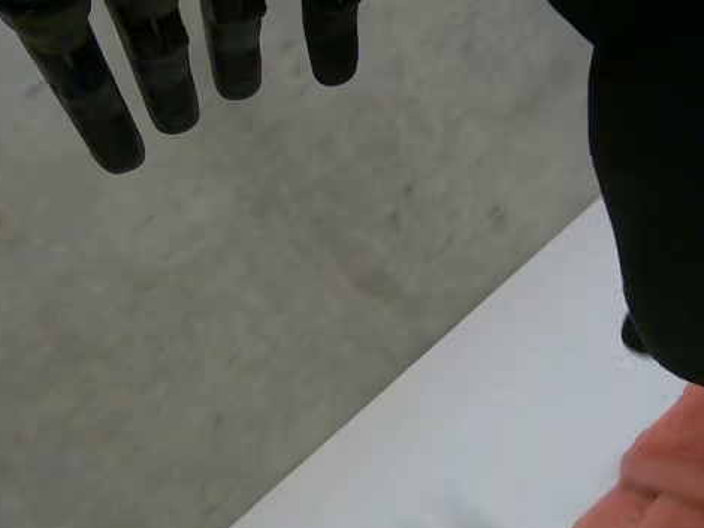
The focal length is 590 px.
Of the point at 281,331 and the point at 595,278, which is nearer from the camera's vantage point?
the point at 595,278

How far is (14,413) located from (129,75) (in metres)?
0.37

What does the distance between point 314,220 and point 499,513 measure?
16.27 inches

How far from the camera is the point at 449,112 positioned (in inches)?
29.00

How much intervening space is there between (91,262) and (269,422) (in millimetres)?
258

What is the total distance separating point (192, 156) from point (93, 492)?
0.38 metres

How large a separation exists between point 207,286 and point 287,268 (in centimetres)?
9.2

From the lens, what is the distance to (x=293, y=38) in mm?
688

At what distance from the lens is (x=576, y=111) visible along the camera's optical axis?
0.79m

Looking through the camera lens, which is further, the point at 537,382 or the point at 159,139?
the point at 159,139

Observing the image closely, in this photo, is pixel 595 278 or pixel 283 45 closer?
pixel 595 278

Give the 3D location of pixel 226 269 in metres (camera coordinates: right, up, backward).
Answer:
(-0.139, -0.007, -0.651)

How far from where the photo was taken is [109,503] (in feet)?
1.98

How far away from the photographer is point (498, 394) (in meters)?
0.48

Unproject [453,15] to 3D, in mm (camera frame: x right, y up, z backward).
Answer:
(126, 306, -746)

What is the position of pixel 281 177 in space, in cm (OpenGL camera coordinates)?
(-8.0, 9.8, -67.5)

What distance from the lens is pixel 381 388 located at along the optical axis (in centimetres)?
69.1

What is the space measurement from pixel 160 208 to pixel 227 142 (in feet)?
0.34

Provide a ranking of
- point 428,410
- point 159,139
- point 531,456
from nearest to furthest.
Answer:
point 531,456 < point 428,410 < point 159,139

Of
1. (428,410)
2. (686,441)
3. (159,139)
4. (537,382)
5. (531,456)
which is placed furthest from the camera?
(159,139)

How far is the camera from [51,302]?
60.1cm

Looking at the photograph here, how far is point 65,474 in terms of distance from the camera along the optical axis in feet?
1.95

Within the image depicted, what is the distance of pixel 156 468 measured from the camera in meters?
0.62
